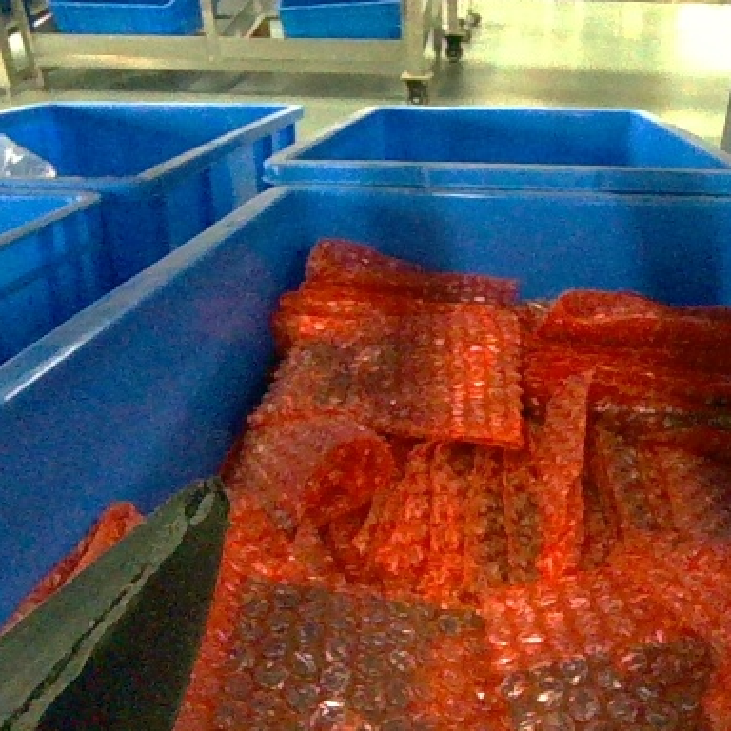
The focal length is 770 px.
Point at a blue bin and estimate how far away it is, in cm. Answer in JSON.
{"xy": [396, 145], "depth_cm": 97.1}
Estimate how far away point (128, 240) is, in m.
0.547
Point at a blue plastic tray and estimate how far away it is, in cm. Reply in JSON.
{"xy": [40, 421], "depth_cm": 25.4}
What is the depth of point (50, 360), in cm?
26.3
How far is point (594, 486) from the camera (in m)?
0.373
